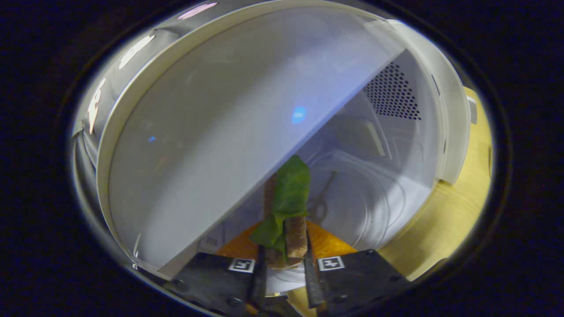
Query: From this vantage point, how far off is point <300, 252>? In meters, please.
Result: Roughly 0.074 meters.
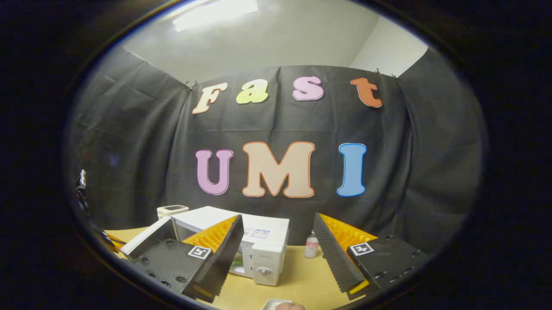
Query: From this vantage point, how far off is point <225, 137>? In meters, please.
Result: Roughly 0.806 meters.
